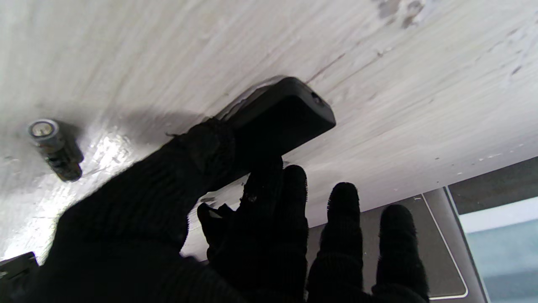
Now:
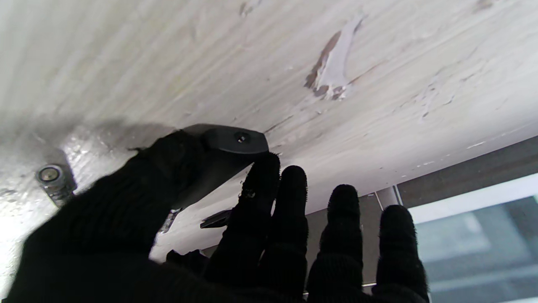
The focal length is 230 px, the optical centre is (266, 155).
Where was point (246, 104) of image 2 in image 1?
[283, 26]
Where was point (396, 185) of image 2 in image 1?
[447, 186]
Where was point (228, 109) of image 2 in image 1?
[260, 33]
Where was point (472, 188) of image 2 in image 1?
out of view
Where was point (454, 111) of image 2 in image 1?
out of view
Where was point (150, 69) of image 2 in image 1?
out of view
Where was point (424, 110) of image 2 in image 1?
[516, 63]
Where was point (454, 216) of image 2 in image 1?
[524, 223]
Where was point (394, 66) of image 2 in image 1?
out of view
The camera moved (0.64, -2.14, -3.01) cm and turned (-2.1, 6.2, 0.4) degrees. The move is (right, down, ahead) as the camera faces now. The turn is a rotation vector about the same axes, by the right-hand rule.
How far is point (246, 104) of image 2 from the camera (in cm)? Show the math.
Match in image 1: (283, 26)
Lens distortion: small
Without the rotation = (283, 26) rotated by (2.1, -6.2, -0.4) degrees = (257, 15)
Shift in y = 15 − 104 = -89 px
Pixels from centre = 15 − 155 = -140 px
Depth = (focal length × move down − pixels from centre × move ahead) ÷ shift = (230 × (-2.14) − (-140) × (-3.01)) ÷ (-89) = (-492.2 − 421.4) ÷ (-89) = -913.6 ÷ (-89) = 10.3 cm
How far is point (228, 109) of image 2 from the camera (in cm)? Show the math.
Match in image 1: (260, 33)
Lens distortion: small
Without the rotation = (260, 33) rotated by (2.1, -6.2, -0.4) degrees = (234, 21)
Shift in y = 21 − 109 = -88 px
Pixels from centre = 21 − 155 = -134 px
Depth = (focal length × move down − pixels from centre × move ahead) ÷ shift = (230 × (-2.14) − (-134) × (-3.01)) ÷ (-88) = (-492.2 − 403.34) ÷ (-88) = -895.54 ÷ (-88) = 10.2 cm
